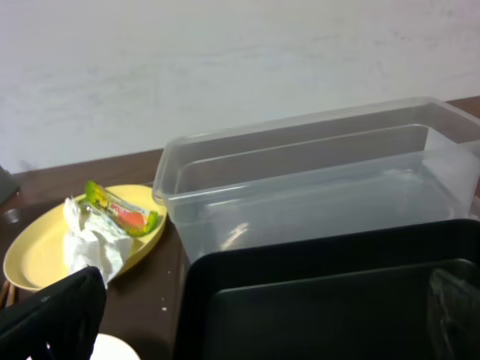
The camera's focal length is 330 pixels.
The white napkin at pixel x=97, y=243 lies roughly 12.4 inches from the fingertips.
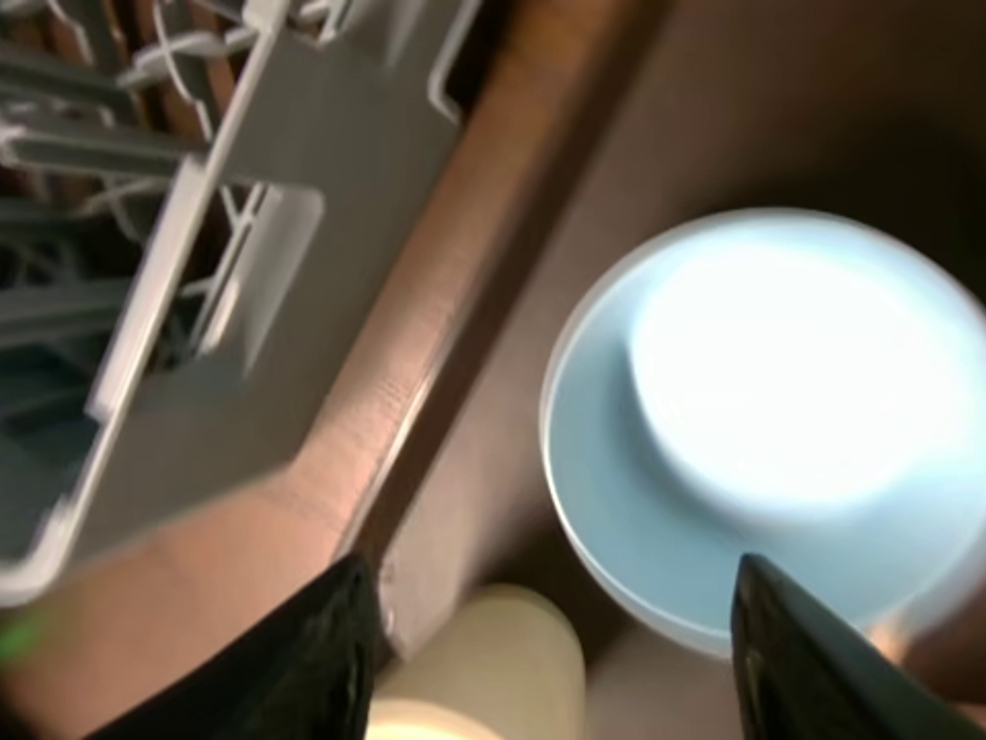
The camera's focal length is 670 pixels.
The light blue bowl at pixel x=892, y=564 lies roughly 5.3 inches from the fingertips.
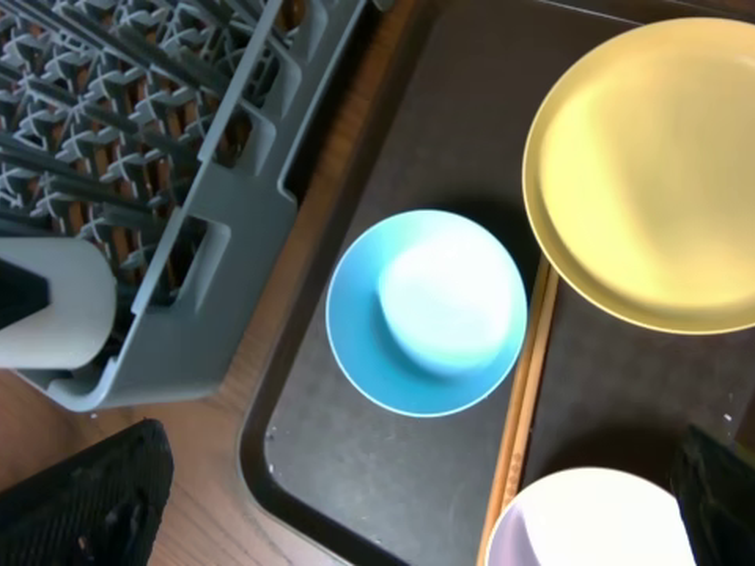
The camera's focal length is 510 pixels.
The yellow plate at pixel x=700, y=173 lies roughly 11.4 inches from the fingertips.
